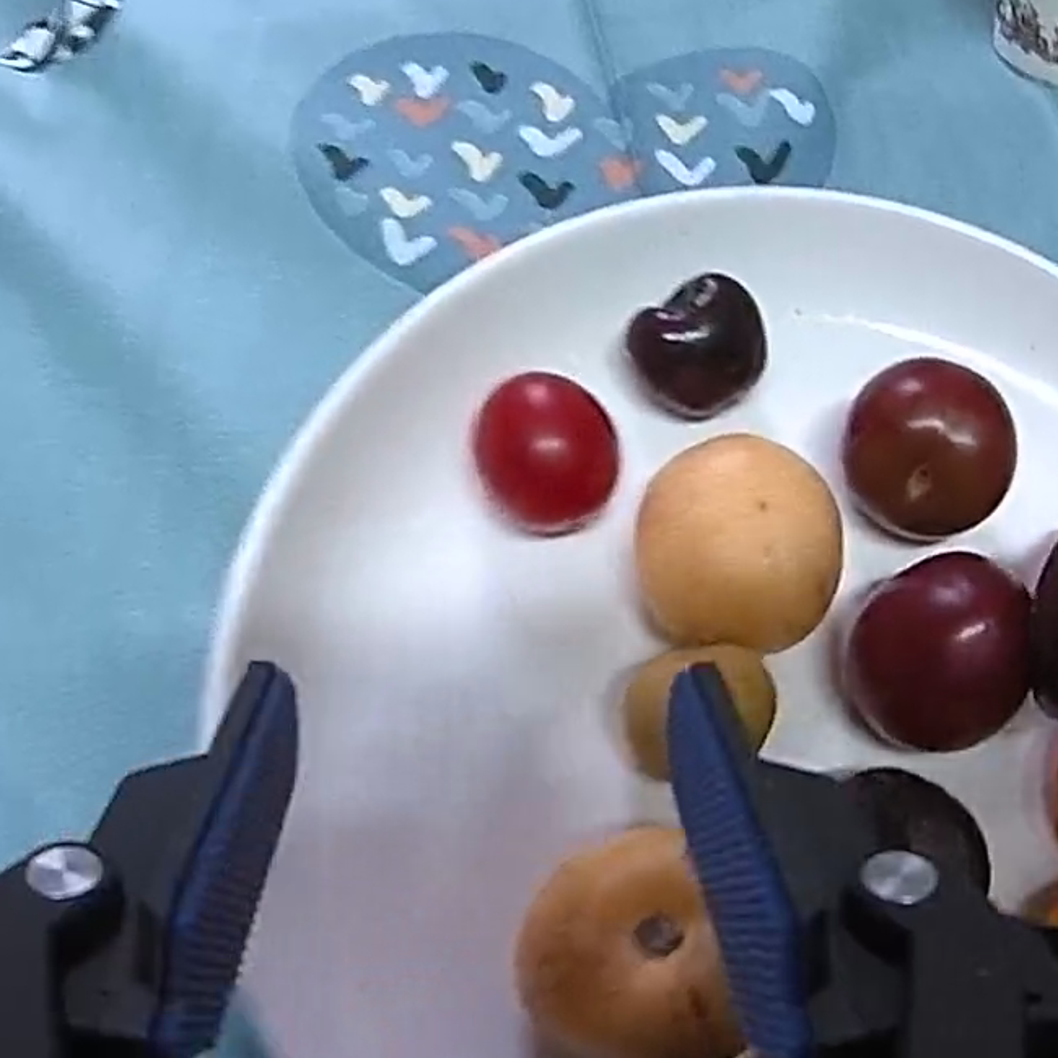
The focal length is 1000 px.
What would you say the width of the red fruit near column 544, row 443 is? 28 mm.
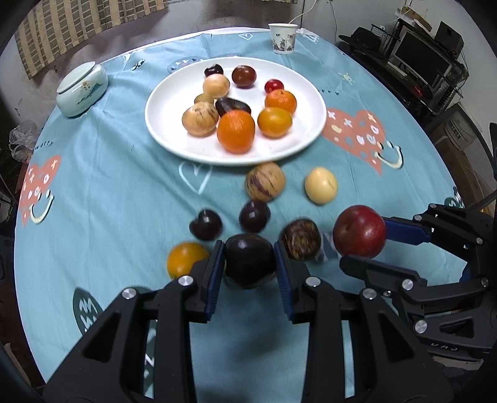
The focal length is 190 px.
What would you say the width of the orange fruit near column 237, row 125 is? 40 mm.
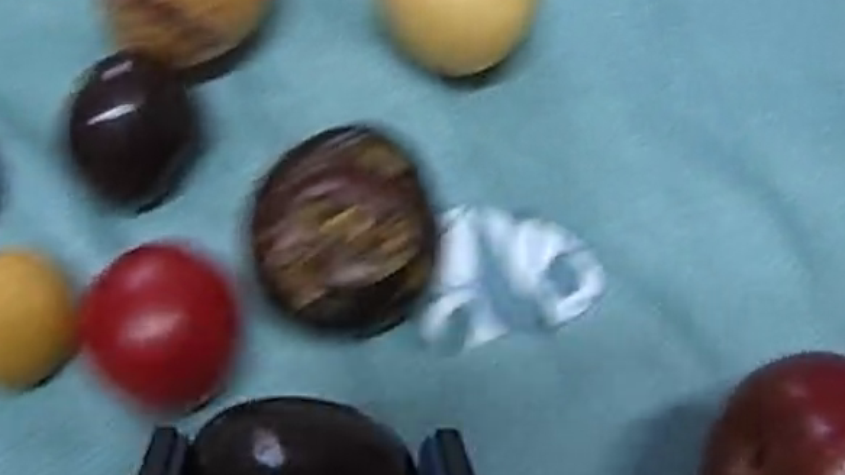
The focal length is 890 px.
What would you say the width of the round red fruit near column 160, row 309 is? 30 mm.
